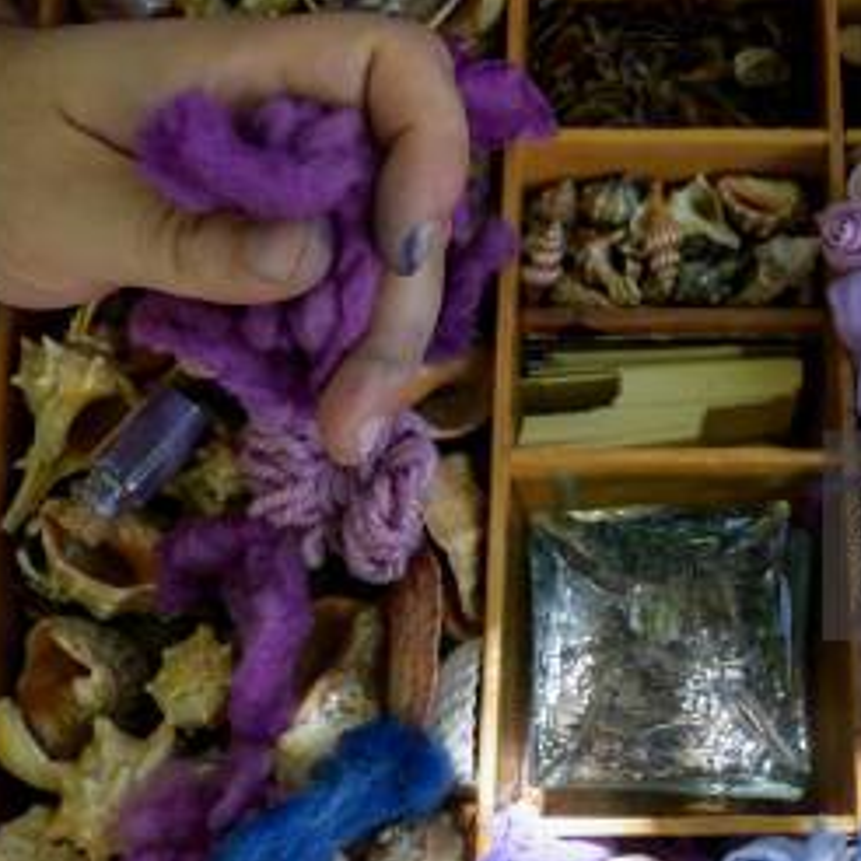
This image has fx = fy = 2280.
Prompt: Depth reading at the seashell at (64, 414) (centimeters)? A rough figure will do. Don't use digits.
Response: fifty centimetres

Prompt: From where this photo was taken, how far away is the purple dyed yarn at (330, 194) (centimeters)? A rough figure will do. Don't use digits.
Response: forty-two centimetres

Prompt: From the camera, how far is the point at (155, 120) (centimeters)? A rough figure will do. Don't use digits.
Response: forty-one centimetres

Prompt: How far is the purple dyed yarn at (330, 194) away from the seashell at (64, 414) (centimeters)? A rough figure will do. Don't use digits.
Response: twelve centimetres

